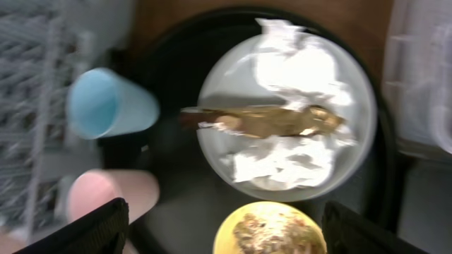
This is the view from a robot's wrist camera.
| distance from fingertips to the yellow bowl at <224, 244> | 20.6 cm. |
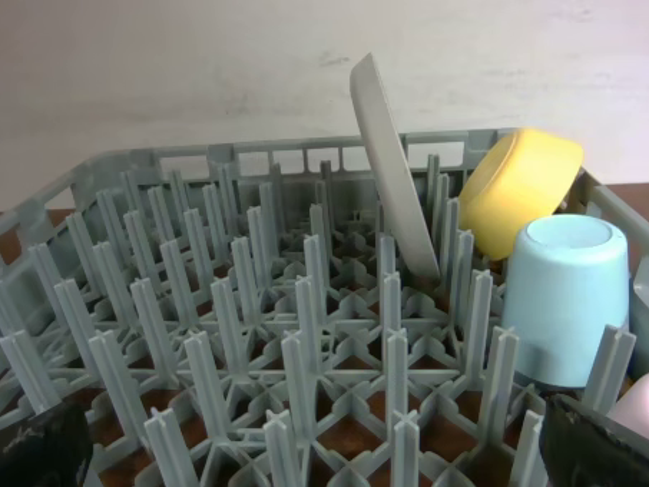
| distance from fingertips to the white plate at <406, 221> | 22.8 cm. |
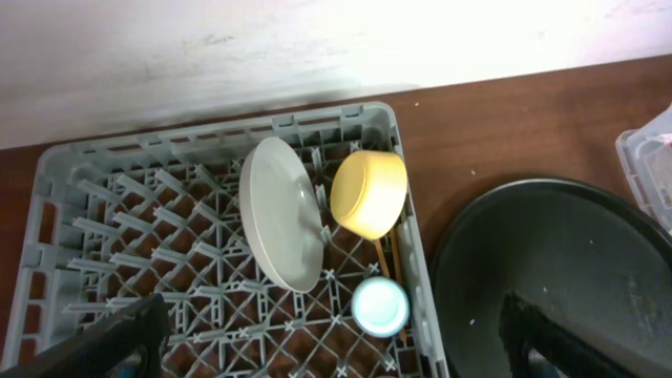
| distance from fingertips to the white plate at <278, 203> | 34.2 cm. |
